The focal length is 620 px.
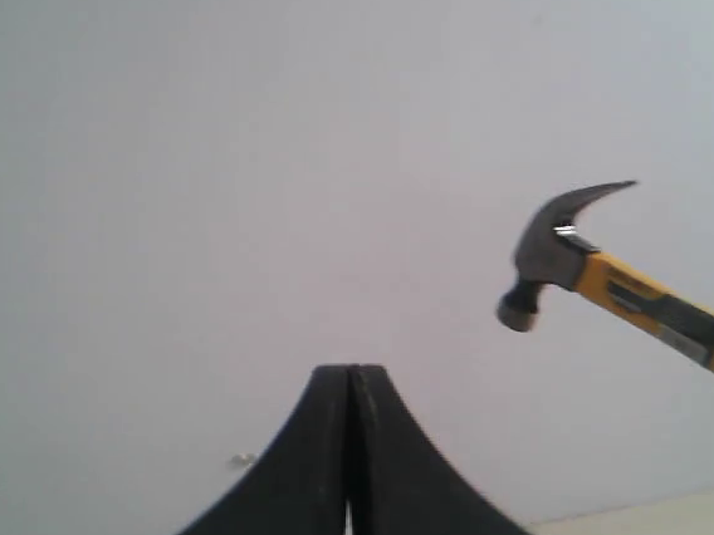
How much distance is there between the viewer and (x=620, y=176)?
640mm

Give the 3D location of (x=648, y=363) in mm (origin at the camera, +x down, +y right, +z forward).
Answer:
(108, 327, 712)

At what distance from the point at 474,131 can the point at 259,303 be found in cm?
25.7

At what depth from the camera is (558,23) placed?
0.580m

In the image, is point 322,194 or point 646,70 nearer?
point 322,194

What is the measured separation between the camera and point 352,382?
107mm

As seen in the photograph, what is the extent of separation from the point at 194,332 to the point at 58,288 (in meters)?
0.114

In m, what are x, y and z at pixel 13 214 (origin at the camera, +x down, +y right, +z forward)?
(-0.041, -0.263, 0.472)

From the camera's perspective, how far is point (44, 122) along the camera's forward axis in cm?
46.4

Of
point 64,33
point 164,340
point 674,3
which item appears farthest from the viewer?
point 674,3

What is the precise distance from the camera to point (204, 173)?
1.682 ft

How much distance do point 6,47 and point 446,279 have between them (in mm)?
417

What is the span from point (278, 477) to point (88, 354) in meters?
0.489

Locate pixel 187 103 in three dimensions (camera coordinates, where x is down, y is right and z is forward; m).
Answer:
(-0.132, -0.136, 0.495)

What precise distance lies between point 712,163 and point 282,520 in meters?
0.724

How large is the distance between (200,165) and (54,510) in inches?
12.58

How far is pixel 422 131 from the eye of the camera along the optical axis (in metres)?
0.566

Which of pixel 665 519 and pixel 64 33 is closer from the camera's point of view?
pixel 64 33

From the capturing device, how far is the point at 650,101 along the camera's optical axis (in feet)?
2.061

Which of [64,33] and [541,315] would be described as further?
[541,315]

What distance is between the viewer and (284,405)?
1.927 ft

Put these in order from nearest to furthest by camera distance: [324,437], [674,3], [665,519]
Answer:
[324,437], [674,3], [665,519]

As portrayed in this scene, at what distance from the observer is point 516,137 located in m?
0.596
